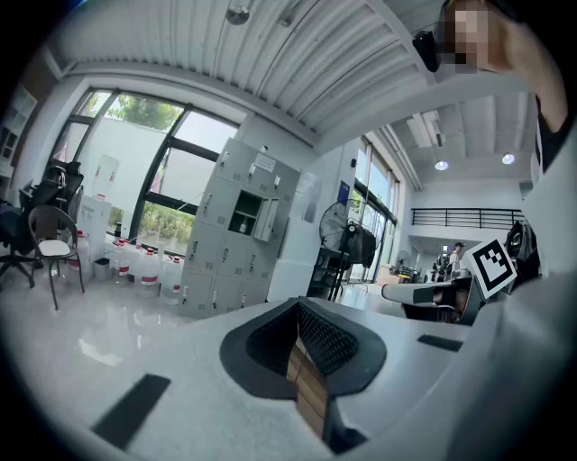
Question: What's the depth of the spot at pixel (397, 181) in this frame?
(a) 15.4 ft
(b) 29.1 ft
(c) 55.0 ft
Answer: (a) 15.4 ft

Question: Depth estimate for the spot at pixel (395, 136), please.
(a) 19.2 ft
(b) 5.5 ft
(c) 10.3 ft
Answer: (c) 10.3 ft

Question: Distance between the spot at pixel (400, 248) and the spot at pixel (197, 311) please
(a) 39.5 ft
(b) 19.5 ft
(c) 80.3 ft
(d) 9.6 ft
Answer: (b) 19.5 ft

